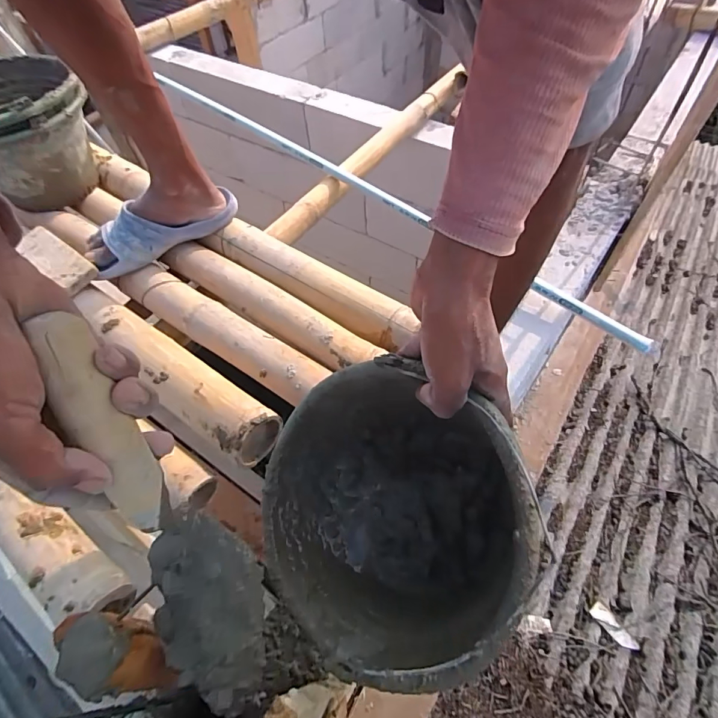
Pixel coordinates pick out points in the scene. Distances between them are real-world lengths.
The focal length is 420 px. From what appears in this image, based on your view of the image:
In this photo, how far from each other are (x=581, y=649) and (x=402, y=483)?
98.3 centimetres

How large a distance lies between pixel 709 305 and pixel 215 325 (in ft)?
7.269

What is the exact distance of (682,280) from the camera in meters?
2.014

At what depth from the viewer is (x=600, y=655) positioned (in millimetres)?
1050

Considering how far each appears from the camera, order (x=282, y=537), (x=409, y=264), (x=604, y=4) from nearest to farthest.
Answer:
(x=604, y=4), (x=282, y=537), (x=409, y=264)

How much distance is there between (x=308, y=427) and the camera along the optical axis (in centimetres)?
43.7

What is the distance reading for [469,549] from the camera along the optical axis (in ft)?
1.386

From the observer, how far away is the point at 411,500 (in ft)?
1.444

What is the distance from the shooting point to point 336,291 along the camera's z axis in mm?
663

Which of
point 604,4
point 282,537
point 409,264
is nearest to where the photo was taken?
point 604,4

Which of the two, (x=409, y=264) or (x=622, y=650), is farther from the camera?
(x=409, y=264)

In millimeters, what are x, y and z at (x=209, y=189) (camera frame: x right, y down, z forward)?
(-241, -274, 685)

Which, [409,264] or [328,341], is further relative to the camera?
[409,264]

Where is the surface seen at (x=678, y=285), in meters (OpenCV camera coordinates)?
(1.503, -0.344, 1.998)

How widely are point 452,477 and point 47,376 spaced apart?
0.366 meters

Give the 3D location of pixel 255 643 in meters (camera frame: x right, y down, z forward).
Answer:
(-0.075, 0.207, 0.309)

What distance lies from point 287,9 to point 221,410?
2.544m

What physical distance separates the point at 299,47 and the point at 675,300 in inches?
91.86

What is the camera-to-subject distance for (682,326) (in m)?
1.828

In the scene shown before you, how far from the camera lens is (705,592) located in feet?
3.750

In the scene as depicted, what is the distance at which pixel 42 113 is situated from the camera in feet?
2.127

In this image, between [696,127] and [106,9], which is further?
[696,127]

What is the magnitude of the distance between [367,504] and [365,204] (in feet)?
3.596
